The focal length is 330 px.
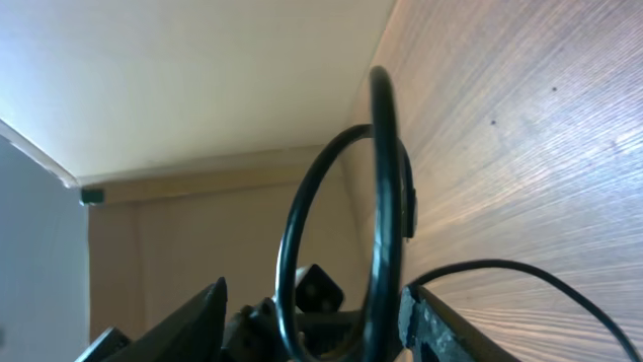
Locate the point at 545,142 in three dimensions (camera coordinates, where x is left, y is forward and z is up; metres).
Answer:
(-0.218, 0.319, 0.038)

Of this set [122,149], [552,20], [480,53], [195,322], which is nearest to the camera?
[195,322]

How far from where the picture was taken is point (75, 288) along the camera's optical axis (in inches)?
86.27

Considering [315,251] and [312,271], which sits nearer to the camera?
[312,271]

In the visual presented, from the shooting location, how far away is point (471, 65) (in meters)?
0.41

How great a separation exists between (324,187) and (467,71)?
0.63 meters

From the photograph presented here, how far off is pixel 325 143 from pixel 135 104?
0.53m

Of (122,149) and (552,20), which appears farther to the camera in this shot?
(122,149)

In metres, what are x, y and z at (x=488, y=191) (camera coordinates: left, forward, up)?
(-0.206, 0.406, -0.012)

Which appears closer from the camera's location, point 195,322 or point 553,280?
point 195,322

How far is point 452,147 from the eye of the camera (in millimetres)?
468

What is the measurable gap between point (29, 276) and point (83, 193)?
189.4 cm

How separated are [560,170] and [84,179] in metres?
1.10

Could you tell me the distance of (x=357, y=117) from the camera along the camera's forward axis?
0.82 metres

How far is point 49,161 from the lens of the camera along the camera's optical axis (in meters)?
0.82

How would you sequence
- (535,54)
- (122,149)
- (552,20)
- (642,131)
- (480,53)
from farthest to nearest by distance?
(122,149) > (480,53) > (535,54) > (552,20) > (642,131)

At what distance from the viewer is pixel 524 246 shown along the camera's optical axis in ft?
1.19

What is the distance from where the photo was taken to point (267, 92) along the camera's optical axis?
2.396ft

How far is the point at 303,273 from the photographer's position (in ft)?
0.87

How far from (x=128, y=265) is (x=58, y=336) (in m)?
1.88

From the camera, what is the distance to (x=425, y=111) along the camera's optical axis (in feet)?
1.71

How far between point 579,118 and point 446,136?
0.20m

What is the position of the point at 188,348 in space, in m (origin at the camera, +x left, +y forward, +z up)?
(0.028, 0.068, -0.035)
